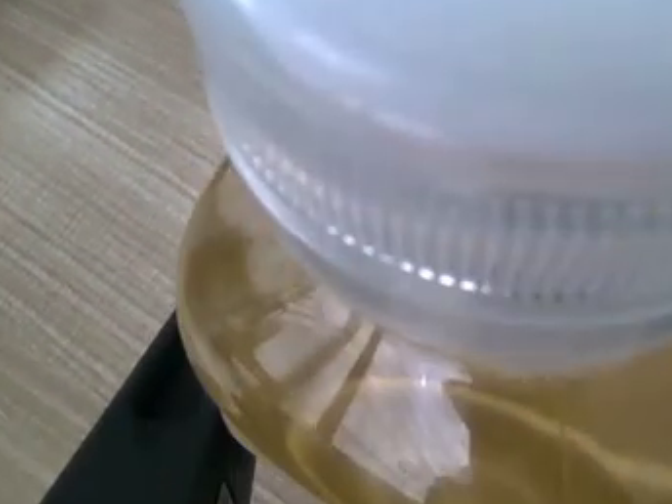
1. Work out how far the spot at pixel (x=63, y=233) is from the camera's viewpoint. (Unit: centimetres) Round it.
24 centimeters
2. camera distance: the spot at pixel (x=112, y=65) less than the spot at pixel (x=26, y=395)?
No
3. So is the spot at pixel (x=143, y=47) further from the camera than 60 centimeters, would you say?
No
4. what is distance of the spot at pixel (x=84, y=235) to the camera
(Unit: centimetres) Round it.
24 centimeters
